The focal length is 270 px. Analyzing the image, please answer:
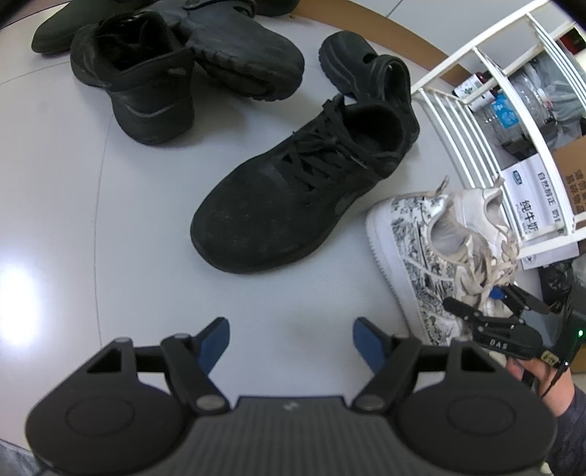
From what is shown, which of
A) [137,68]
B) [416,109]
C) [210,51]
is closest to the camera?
[137,68]

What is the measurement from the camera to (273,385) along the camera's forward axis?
0.846 ft

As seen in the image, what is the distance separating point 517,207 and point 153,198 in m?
0.806

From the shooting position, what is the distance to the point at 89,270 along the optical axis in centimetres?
21.3

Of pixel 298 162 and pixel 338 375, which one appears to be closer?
pixel 298 162

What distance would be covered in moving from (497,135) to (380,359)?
3.254ft

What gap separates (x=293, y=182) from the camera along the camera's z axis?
9.12 inches

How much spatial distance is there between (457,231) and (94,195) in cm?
41.3

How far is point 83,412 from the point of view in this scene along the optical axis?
0.142ft

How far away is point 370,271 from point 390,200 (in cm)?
9.3

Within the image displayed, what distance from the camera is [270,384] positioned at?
0.844 ft

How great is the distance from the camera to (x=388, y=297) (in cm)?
33.5

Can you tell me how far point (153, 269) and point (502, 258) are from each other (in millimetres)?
465

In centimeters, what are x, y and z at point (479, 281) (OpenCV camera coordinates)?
(23.0, 2.7, 27.1)

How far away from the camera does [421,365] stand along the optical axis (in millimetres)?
85

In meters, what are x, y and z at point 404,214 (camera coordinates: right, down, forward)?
(0.124, -0.049, 0.275)

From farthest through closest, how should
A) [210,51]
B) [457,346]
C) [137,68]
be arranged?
[210,51]
[137,68]
[457,346]

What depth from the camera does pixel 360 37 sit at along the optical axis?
354 mm

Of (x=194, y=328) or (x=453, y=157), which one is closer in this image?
(x=194, y=328)

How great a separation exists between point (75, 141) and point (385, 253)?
396 millimetres

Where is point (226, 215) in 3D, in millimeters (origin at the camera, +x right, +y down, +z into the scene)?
(-54, -38, 224)

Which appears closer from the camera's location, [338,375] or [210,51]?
[210,51]

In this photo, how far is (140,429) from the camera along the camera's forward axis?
4.4 centimetres
